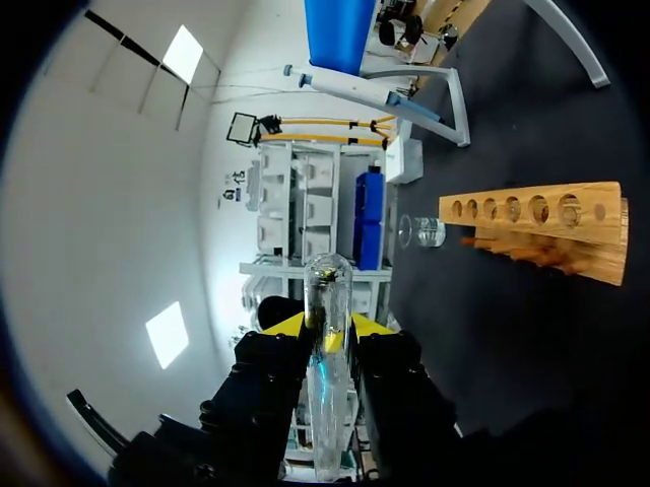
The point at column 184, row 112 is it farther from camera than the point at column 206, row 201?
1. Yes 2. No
2.
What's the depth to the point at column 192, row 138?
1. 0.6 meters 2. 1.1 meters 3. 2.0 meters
3.
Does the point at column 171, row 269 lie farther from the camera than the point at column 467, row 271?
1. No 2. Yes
2.
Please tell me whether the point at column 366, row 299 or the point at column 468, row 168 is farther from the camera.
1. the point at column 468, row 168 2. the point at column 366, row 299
2.
